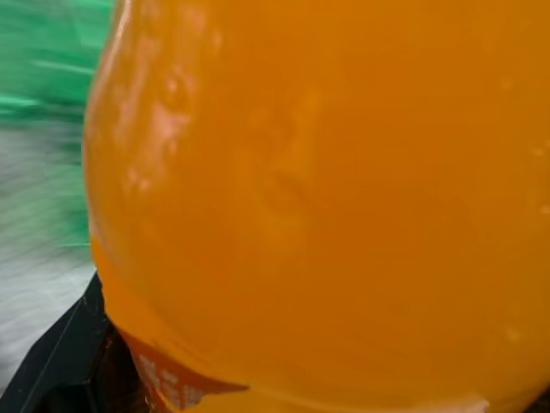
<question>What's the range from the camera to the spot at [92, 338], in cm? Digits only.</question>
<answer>6</answer>
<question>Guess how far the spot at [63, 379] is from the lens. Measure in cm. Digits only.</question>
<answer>6</answer>
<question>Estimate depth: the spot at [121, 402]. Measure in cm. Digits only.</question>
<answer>7</answer>
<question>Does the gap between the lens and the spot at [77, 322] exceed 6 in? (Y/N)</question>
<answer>N</answer>
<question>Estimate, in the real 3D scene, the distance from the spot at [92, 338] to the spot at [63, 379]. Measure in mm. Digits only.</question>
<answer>7</answer>
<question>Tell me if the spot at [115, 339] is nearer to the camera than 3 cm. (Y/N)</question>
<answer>N</answer>
